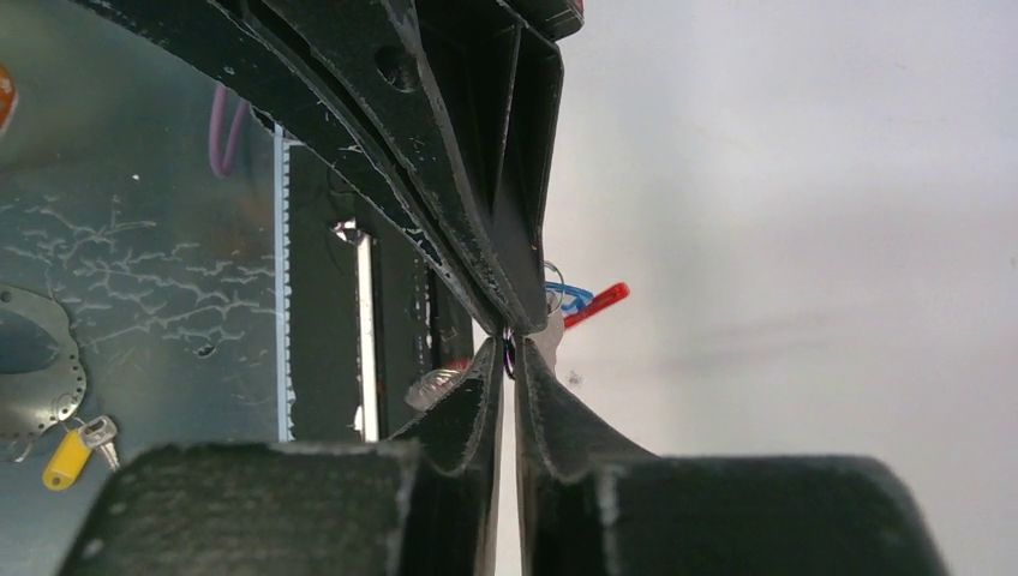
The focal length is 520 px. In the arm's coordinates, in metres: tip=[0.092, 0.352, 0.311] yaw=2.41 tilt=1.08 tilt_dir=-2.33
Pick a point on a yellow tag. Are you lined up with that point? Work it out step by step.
Yellow tag: at (65, 467)
Where the gripper would land if lowered straight down: (489, 371)
Gap right in the image ≈ -0.331 m
Gap up in the image ≈ -0.076 m
Image right, in the arm's axes = (cos(yaw), sin(yaw)) = (cos(2.41), sin(2.41)) = (-0.744, 0.668)
Image up, in the arm's axes = (-sin(yaw), cos(yaw)) = (-0.668, -0.744)
Move = gap right × image right + gap up × image up = -0.331 × (-0.744, 0.668) + (-0.076) × (-0.668, -0.744) = (0.297, -0.165) m
Target = tip + move = (0.092, 0.352) + (0.297, -0.165) = (0.389, 0.187) m
Length of the move = √(0.297² + (-0.165)²) = 0.340 m
Lined up (within 0.02 m)? 0.340 ≥ 0.02, so no
